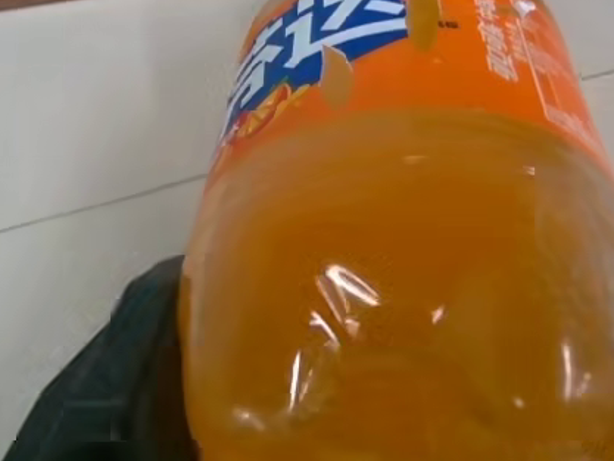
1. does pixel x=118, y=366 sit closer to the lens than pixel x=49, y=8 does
yes
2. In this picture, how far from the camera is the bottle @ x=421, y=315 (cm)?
6.1cm
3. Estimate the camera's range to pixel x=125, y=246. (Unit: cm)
11.6cm
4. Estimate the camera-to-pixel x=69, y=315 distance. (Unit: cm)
10.5cm
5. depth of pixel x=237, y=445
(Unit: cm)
6.3cm
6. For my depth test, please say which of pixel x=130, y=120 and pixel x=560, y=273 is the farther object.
pixel x=130, y=120
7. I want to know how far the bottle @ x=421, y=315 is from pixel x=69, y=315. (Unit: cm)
7.0cm
